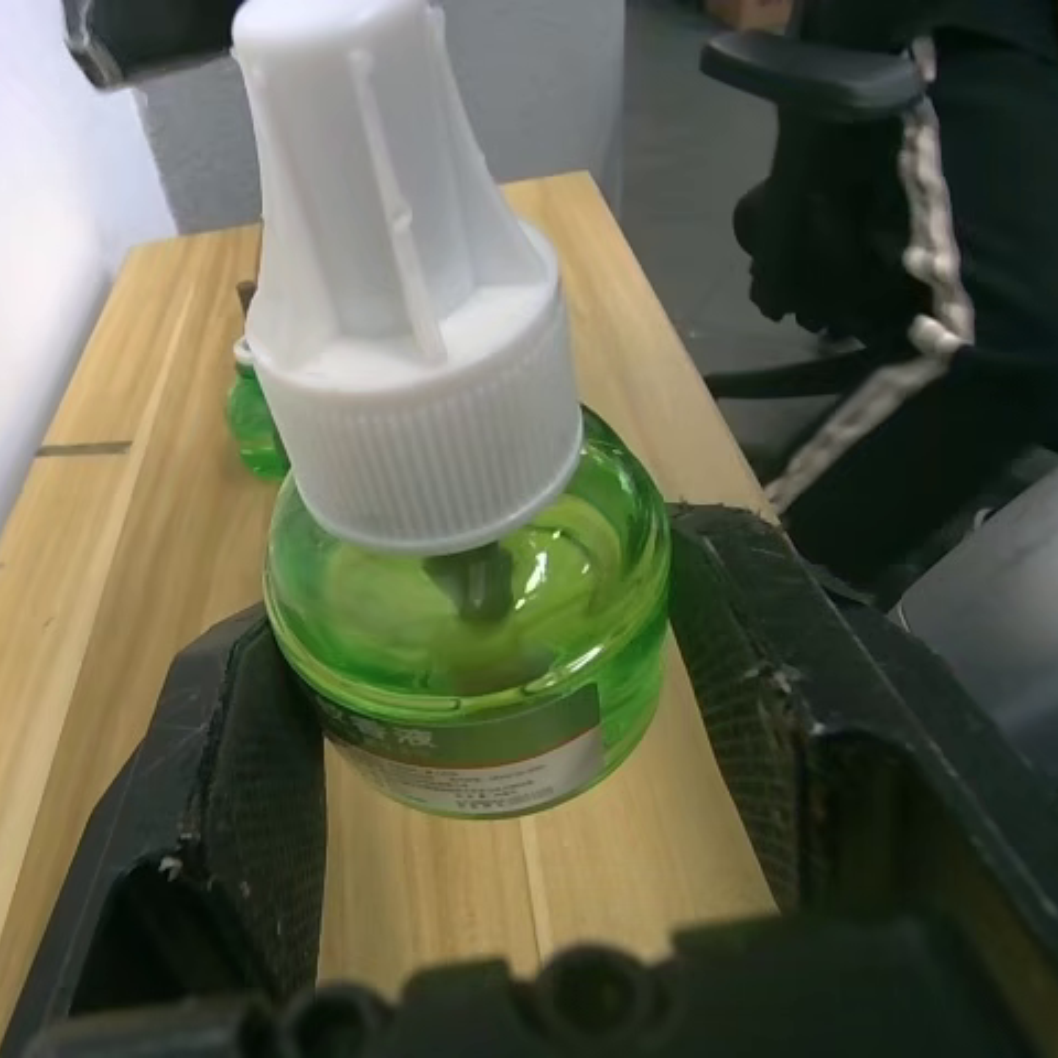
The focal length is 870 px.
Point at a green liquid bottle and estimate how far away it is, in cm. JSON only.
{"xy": [488, 677], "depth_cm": 7.7}
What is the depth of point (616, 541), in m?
0.079
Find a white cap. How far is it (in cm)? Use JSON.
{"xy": [408, 320], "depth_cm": 6.5}
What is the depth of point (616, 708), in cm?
8.5
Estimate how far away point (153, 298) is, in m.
0.510
